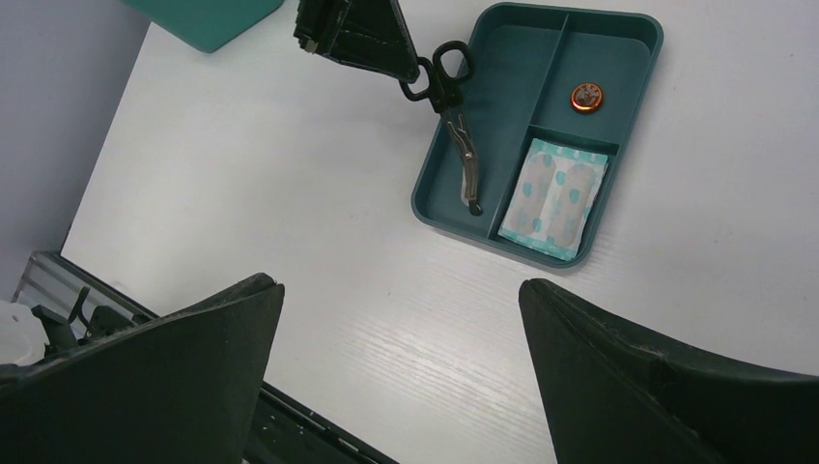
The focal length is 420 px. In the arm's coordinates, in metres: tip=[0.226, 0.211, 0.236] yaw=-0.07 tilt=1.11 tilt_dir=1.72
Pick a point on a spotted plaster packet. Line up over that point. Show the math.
Spotted plaster packet: at (561, 173)
Where the gripper would land: (508, 298)
Error right in the image ≈ 0.050 m
Error up in the image ≈ 0.105 m
Image right, in the arm's axes = (cos(yaw), sin(yaw)) = (cos(-0.07), sin(-0.07)) = (0.998, -0.070)
Image up, in the arm's axes = (-sin(yaw), cos(yaw)) = (0.070, 0.998)
Move = error right × image right + error up × image up = 0.050 × (0.998, -0.070) + 0.105 × (0.070, 0.998) = (0.057, 0.101) m
New position = tip + move = (0.226, 0.211) + (0.057, 0.101) = (0.283, 0.312) m
Length of the move = √(0.057² + 0.101²) = 0.116 m
Lined up already (within 0.02 m)? 0.116 ≥ 0.02, so no
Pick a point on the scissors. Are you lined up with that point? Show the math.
Scissors: at (444, 96)
Where the gripper would land: (508, 298)
Error right in the image ≈ -0.034 m
Error up in the image ≈ 0.162 m
Image right, in the arm's axes = (cos(yaw), sin(yaw)) = (cos(-0.07), sin(-0.07)) = (0.998, -0.070)
Image up, in the arm's axes = (-sin(yaw), cos(yaw)) = (0.070, 0.998)
Move = error right × image right + error up × image up = -0.034 × (0.998, -0.070) + 0.162 × (0.070, 0.998) = (-0.023, 0.164) m
New position = tip + move = (0.226, 0.211) + (-0.023, 0.164) = (0.203, 0.375) m
Length of the move = √((-0.023)² + 0.164²) = 0.166 m
Lined up (within 0.02 m)? 0.166 ≥ 0.02, so no
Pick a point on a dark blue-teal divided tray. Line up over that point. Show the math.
Dark blue-teal divided tray: at (547, 48)
Where the gripper would land: (508, 298)
Error right in the image ≈ 0.044 m
Error up in the image ≈ 0.227 m
Image right, in the arm's axes = (cos(yaw), sin(yaw)) = (cos(-0.07), sin(-0.07)) = (0.998, -0.070)
Image up, in the arm's axes = (-sin(yaw), cos(yaw)) = (0.070, 0.998)
Move = error right × image right + error up × image up = 0.044 × (0.998, -0.070) + 0.227 × (0.070, 0.998) = (0.060, 0.223) m
New position = tip + move = (0.226, 0.211) + (0.060, 0.223) = (0.286, 0.434) m
Length of the move = √(0.060² + 0.223²) = 0.231 m
Lined up already (within 0.02 m)? 0.231 ≥ 0.02, so no
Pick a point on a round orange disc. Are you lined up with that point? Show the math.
Round orange disc: at (587, 94)
Where the gripper would land: (508, 298)
Error right in the image ≈ 0.075 m
Error up in the image ≈ 0.172 m
Image right, in the arm's axes = (cos(yaw), sin(yaw)) = (cos(-0.07), sin(-0.07)) = (0.998, -0.070)
Image up, in the arm's axes = (-sin(yaw), cos(yaw)) = (0.070, 0.998)
Move = error right × image right + error up × image up = 0.075 × (0.998, -0.070) + 0.172 × (0.070, 0.998) = (0.087, 0.166) m
New position = tip + move = (0.226, 0.211) + (0.087, 0.166) = (0.313, 0.377) m
Length of the move = √(0.087² + 0.166²) = 0.187 m
Lined up (within 0.02 m)? 0.187 ≥ 0.02, so no
